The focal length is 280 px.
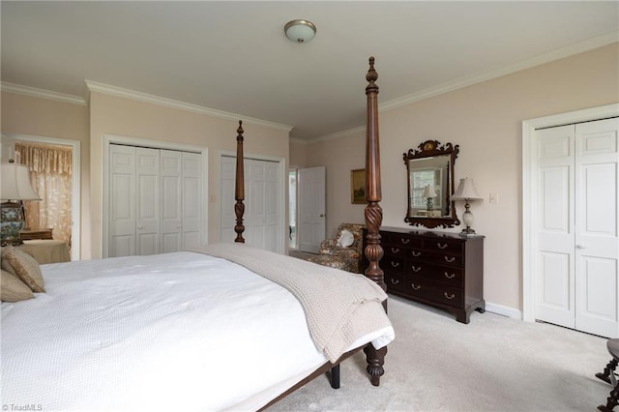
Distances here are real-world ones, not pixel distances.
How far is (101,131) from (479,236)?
4.60m

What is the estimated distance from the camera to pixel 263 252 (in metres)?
2.33

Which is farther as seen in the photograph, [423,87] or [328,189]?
[328,189]

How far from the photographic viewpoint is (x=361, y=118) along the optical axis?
4.69 meters

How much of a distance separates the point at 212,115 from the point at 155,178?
50.2 inches

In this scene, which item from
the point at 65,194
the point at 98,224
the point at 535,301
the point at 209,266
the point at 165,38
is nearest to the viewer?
the point at 209,266

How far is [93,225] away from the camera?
133 inches

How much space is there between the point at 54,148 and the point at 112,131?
2939 mm

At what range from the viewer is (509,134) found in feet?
9.81

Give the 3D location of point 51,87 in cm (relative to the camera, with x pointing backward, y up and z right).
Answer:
(-348, 147, -321)

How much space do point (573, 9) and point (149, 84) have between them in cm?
412

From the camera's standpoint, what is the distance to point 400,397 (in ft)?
5.74

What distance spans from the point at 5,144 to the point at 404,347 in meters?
4.95

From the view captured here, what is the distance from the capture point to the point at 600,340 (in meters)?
2.44

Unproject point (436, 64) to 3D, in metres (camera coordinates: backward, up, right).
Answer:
(-2.91, 1.47, 1.32)

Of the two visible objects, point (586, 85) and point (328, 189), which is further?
point (328, 189)

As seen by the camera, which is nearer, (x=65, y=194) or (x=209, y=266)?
(x=209, y=266)

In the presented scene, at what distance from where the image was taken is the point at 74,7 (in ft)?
6.79

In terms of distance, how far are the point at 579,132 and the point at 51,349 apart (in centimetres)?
393

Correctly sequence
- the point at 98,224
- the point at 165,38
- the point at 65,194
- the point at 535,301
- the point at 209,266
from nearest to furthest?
the point at 209,266
the point at 165,38
the point at 535,301
the point at 98,224
the point at 65,194

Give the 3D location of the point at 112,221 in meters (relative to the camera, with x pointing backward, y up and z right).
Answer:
(-3.57, -0.20, -2.51)

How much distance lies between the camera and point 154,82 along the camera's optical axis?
10.9 feet

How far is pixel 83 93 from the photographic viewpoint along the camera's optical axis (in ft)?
11.9
